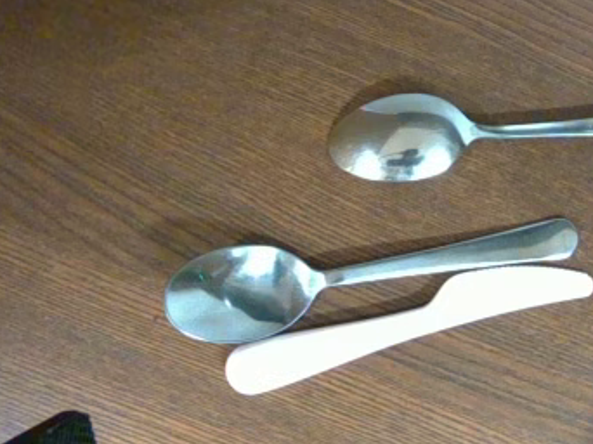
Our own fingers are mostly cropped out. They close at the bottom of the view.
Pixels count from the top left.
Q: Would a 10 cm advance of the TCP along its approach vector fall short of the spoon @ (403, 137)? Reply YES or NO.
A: YES
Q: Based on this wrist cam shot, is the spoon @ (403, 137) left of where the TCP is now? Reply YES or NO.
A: NO
